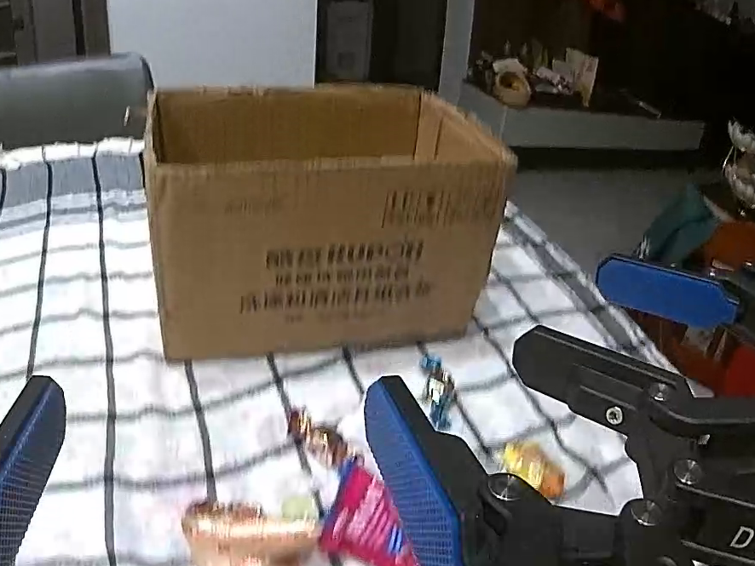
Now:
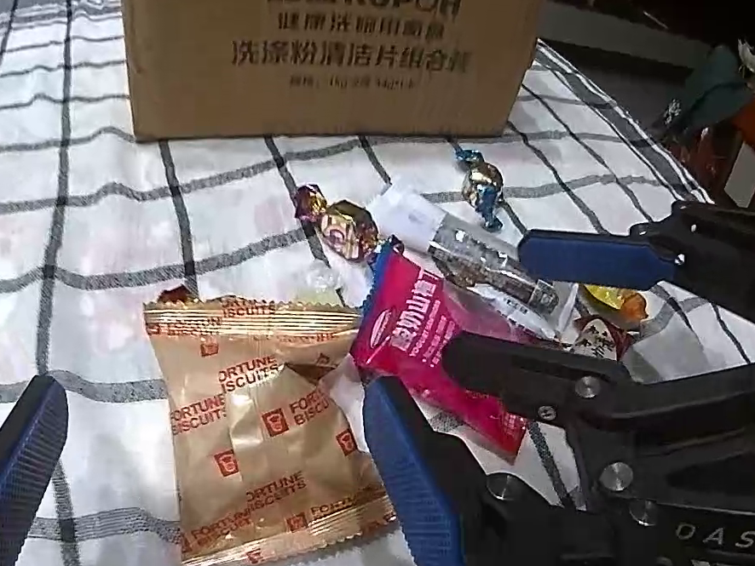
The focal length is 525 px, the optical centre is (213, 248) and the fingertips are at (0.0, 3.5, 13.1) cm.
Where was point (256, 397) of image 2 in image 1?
out of view
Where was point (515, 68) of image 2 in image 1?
[472, 284]
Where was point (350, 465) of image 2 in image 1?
out of view
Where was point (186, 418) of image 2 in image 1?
out of view
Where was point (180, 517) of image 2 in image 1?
out of view
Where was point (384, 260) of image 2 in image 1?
[347, 473]
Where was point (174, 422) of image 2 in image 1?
out of view
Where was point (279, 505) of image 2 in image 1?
out of view
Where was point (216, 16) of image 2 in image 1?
[227, 279]
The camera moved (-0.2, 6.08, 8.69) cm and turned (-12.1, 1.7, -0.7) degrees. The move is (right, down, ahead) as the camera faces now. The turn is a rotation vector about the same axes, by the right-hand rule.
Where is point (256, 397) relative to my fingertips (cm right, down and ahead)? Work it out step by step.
In image 1: out of view, so can't triangulate
Depth by eye ~ 13.7 cm
Right of the camera = (x - centre x) * depth / focal length = (256 - 213) * 13.7 / 525 = 1.1 cm
Down from the camera = (y - centre y) * depth / focal length = (397 - 248) * 13.7 / 525 = 3.9 cm
Offset = (right, down, depth) - fingertips = (1.1, 3.9, 13.7) - (0.0, 3.5, 13.1) = (1.1, 0.4, 0.6) cm
Would closing now pinch that exact spot? yes
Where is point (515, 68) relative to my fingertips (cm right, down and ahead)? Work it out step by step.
In image 1: (472, 284)
Lens distortion: too large to triangulate
Depth by eye ~ 25.5 cm
Right of the camera ~ 17.5 cm
Down from the camera ~ -10.5 cm
Offset = (right, down, depth) - fingertips = (17.5, -10.5, 25.5) - (0.0, 3.5, 13.1) = (17.5, -14.0, 12.4) cm
Would closing now pinch that exact spot? no
